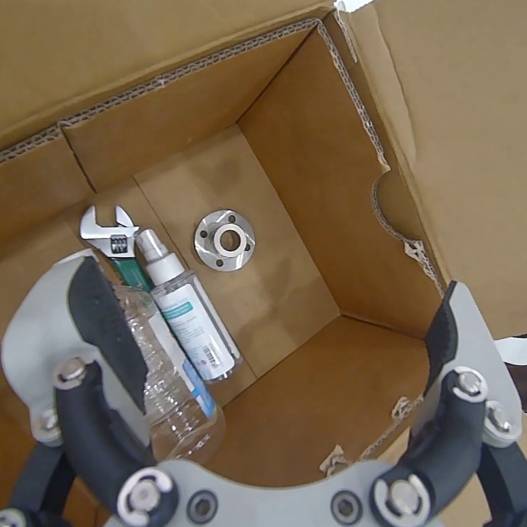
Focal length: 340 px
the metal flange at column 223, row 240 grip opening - 5.4 centimeters
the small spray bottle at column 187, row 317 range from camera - 26.6 centimeters
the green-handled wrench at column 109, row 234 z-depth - 26.1 centimeters
